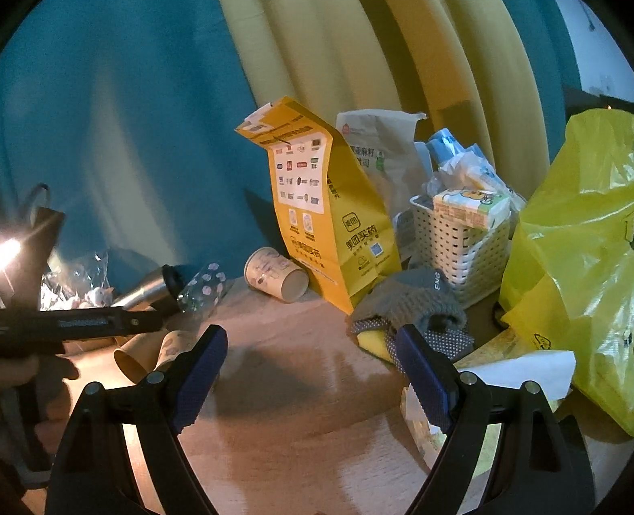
Prompt: Say the depth of the grey cloth at (408, 312). Measure in inches.
Response: 7.5 inches.

Prompt: Estimate the distance that separates the spot at (322, 461) and the grey cloth at (408, 312). Measure in inches.
Response: Roughly 5.8 inches.

Prompt: Which one is farther, camera-wise: the spot at (482, 214) or the spot at (232, 283)?
Response: The spot at (232, 283) is more distant.

Prompt: How far away does the spot at (322, 461) sit from the point where this was shot? Measure in inches.
Response: 6.1 inches or so.

Prompt: the camera and the spot at (264, 159) less than 33 inches apart? Return a boolean.
Response: true

Prompt: What distance is there between the spot at (264, 159) and the spot at (421, 355)? Measure in inches.
Response: Best guess: 16.5 inches.

Prompt: What's the depth to the spot at (421, 355)? Measure in inches.
Response: 3.4 inches or so.

